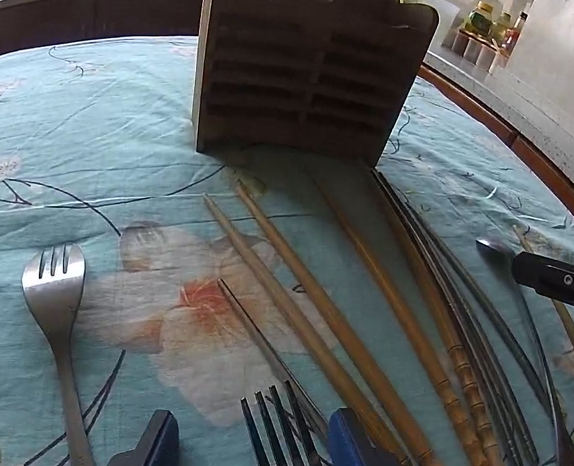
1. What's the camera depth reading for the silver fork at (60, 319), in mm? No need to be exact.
123 millimeters
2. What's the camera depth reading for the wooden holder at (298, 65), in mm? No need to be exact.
231 millimeters
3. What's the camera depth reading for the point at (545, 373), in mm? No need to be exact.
180 millimeters
